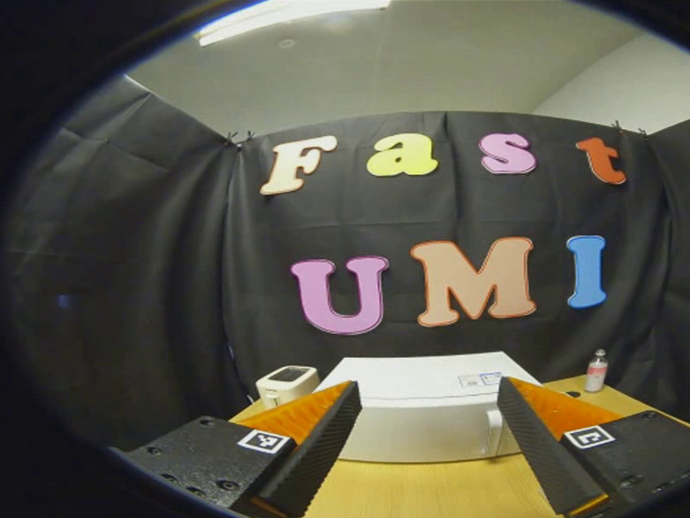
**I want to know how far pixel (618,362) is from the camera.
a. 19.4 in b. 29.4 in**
a

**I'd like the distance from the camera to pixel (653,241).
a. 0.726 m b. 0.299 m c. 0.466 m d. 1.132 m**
c

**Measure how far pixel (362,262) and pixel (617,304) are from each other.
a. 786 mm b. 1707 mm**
a

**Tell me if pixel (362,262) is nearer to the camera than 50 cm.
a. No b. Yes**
a

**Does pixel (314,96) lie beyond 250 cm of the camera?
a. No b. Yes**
a

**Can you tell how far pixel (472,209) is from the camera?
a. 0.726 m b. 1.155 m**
a

